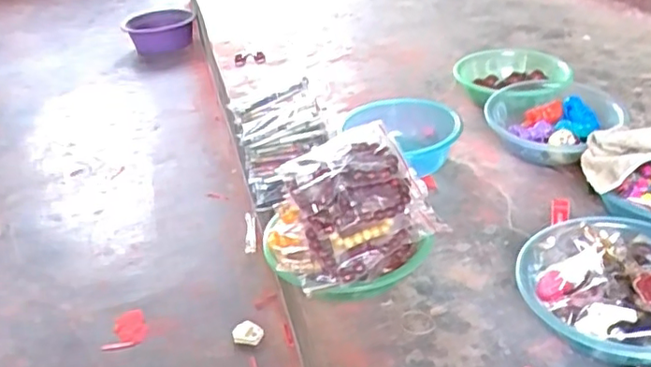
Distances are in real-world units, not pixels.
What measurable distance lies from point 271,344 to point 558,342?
479 mm

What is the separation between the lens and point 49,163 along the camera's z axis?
180.4cm

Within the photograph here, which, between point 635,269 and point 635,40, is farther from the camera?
point 635,40

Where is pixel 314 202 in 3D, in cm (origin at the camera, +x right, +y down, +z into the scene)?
(-1.4, 2.4, 76.7)

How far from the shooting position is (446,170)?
107.1 cm

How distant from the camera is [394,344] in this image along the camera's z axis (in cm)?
75.6

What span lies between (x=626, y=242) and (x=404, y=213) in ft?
0.904

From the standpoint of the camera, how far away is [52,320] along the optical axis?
1.131 metres

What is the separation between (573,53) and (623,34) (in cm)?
18.3

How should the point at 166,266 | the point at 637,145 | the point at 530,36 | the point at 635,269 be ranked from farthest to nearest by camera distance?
the point at 530,36 > the point at 166,266 > the point at 637,145 > the point at 635,269

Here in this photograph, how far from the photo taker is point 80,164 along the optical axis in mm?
1704

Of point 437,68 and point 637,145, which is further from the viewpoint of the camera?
point 437,68

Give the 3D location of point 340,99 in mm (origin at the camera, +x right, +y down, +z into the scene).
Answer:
(35, -188, 1347)

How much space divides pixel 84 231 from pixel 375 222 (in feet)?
2.846

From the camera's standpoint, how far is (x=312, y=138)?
109.7 cm

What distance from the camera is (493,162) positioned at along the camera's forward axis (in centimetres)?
111.7

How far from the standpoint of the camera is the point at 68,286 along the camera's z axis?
1.212 m

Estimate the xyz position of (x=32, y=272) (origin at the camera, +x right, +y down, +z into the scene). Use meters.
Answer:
(-0.626, 0.191, 1.284)

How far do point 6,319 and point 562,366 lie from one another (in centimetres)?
98.7

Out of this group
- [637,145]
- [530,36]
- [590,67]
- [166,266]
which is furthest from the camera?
[530,36]

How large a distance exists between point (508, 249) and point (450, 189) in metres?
0.180

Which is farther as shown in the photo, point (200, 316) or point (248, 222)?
point (248, 222)

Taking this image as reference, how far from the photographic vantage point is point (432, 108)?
3.735ft
